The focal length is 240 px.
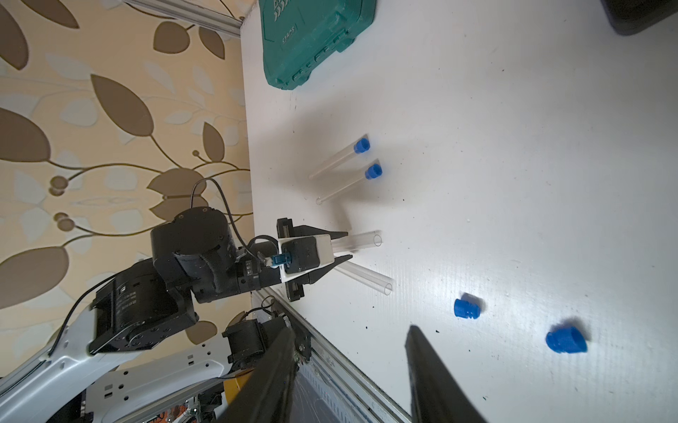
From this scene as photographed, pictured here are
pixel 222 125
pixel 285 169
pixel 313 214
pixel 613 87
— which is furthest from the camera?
pixel 222 125

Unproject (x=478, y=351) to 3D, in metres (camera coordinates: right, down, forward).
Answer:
(0.132, 0.134, 0.235)

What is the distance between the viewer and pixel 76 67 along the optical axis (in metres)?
0.54

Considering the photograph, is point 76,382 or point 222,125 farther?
point 222,125

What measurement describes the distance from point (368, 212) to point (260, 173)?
15.09 inches

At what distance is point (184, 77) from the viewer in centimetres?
66.1

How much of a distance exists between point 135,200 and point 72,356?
483 mm

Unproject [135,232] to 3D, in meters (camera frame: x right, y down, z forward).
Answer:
(-0.552, 0.062, 0.625)

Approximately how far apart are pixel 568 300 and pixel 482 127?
14.5cm

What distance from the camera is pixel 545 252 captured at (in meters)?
0.19

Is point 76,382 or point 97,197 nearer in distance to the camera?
point 76,382

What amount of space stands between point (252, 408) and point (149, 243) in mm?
776

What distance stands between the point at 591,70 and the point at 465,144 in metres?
0.09

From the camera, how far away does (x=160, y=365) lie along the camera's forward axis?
419 millimetres

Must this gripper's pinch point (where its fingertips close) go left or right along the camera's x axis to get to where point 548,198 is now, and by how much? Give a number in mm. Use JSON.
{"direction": "right", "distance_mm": 157}

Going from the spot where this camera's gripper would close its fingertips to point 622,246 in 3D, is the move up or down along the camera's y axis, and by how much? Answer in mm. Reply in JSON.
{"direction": "up", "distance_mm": 26}

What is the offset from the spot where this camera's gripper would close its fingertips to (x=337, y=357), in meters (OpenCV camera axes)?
(-0.013, 0.200, 0.329)

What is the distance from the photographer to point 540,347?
197 mm

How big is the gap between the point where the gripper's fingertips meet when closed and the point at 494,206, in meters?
0.18

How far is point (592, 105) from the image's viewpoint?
0.16 metres

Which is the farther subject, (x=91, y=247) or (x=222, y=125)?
(x=222, y=125)

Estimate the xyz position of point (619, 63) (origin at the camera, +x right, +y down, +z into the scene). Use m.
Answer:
(0.175, -0.085, 0.150)

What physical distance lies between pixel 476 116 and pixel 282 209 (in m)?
0.42

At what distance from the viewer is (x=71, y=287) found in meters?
0.56

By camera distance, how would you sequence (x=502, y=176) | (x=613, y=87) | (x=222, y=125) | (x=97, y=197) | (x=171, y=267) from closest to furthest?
(x=613, y=87) < (x=502, y=176) < (x=171, y=267) < (x=97, y=197) < (x=222, y=125)

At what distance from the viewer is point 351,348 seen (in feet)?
1.29

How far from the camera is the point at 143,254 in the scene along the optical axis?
2.099 feet
